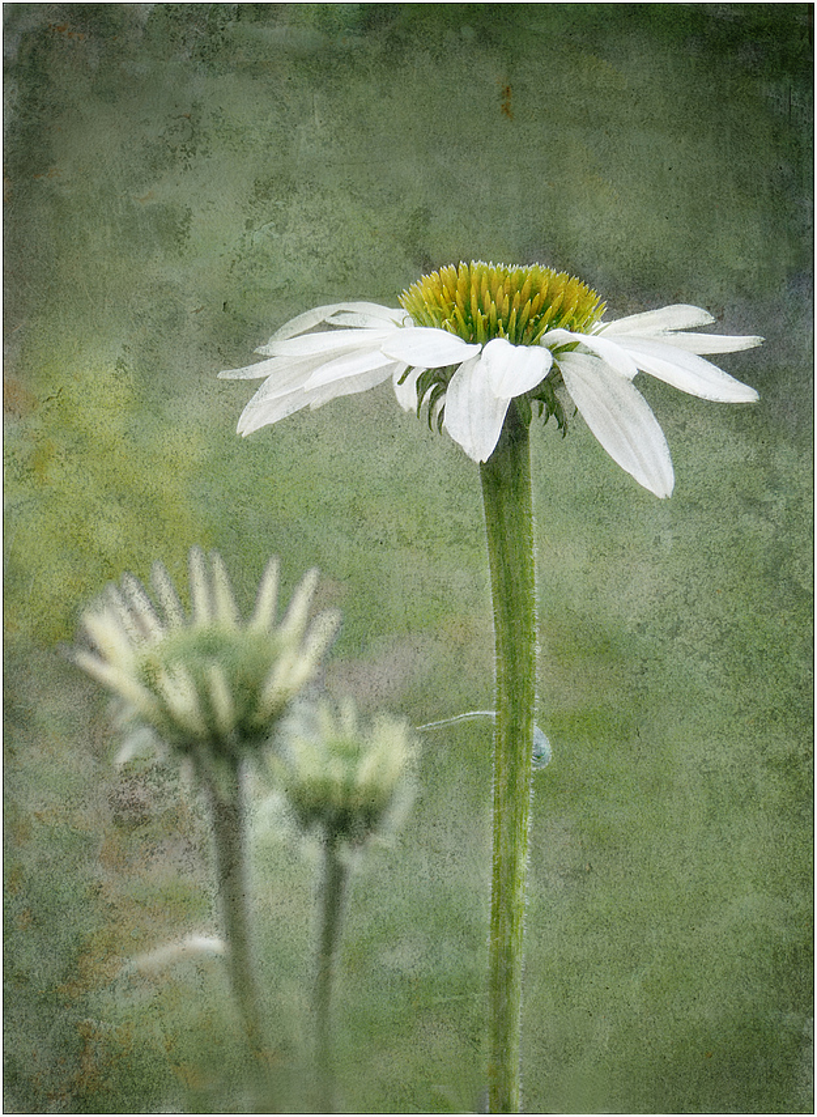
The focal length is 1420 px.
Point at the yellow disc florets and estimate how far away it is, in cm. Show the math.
Pixel: (502, 302)
Endpoints: (400, 300), (601, 305)
Apparent size = √((601 − 400)² + (305 − 300)²) = 201 px
True size ≈ 3.3 cm
Distance from the camera = focal length × true size ÷ apparent size = 1420 × 3.3 ÷ 201 = 23.3 cm
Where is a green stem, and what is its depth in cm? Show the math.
Pixel: (507, 744)
Endpoints: (507, 1111), (513, 410)
Apparent size = √((513 − 507)² + (1111 − 410)²) = 701 px
True size ≈ 11.0 cm
Distance from the camera = focal length × true size ÷ apparent size = 1420 × 11.0 ÷ 701 = 22.3 cm
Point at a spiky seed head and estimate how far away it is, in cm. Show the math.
Pixel: (204, 657)
Endpoints: (76, 652), (319, 659)
Apparent size = √((319 − 76)² + (659 − 652)²) = 243 px
True size ≈ 4.4 cm
Distance from the camera = focal length × true size ÷ apparent size = 1420 × 4.4 ÷ 243 = 25.7 cm
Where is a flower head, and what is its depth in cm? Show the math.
Pixel: (502, 360)
Endpoints: (224, 372), (757, 395)
Apparent size = √((757 − 224)² + (395 − 372)²) = 533 px
True size ≈ 8.5 cm
Distance from the camera = focal length × true size ÷ apparent size = 1420 × 8.5 ÷ 533 = 22.6 cm
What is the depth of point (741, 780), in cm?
26.0
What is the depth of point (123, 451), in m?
0.263
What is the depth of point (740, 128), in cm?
26.6
